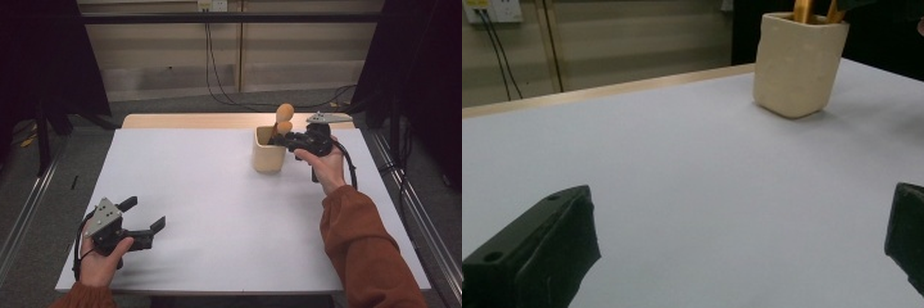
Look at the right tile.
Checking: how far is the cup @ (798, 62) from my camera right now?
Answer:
35.0 cm
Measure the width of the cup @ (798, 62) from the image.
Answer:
9.5 cm
